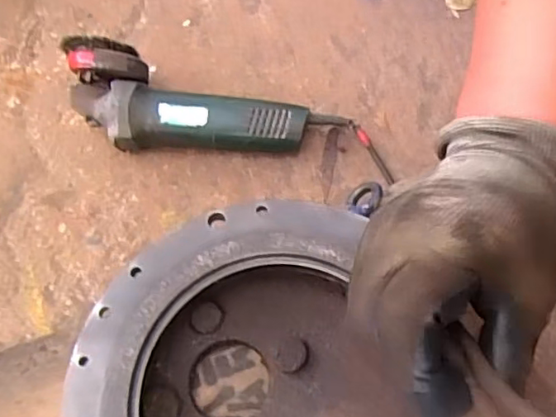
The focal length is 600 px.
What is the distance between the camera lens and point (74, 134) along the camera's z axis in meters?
0.742

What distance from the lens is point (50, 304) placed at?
66.4 cm

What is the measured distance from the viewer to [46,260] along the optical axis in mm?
683

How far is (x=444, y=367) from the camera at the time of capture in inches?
10.94

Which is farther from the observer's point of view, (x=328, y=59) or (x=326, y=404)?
(x=328, y=59)

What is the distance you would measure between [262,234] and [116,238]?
206 mm

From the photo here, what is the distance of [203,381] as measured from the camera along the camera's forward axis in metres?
0.615

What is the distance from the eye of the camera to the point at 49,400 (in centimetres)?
60.9

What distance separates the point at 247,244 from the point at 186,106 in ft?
0.663

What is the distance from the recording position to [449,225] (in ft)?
0.829

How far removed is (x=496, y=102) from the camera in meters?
0.306

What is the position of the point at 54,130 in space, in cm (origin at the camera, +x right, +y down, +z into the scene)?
(-27.7, -9.6, 74.6)

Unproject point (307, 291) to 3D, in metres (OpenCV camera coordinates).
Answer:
(0.031, 0.087, 0.625)

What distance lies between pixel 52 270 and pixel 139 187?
13.4 centimetres

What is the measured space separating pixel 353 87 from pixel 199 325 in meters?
0.352

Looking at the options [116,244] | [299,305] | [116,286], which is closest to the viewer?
[116,286]

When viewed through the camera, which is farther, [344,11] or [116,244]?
[344,11]

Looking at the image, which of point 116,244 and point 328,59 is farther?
point 328,59

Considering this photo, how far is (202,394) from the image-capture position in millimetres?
610

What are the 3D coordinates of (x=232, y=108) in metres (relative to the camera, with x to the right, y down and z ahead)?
(-0.052, -0.114, 0.678)

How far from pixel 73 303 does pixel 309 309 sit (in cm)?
25.9

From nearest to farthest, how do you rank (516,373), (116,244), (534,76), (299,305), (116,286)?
(516,373) → (534,76) → (116,286) → (299,305) → (116,244)

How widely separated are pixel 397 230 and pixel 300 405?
1.154ft
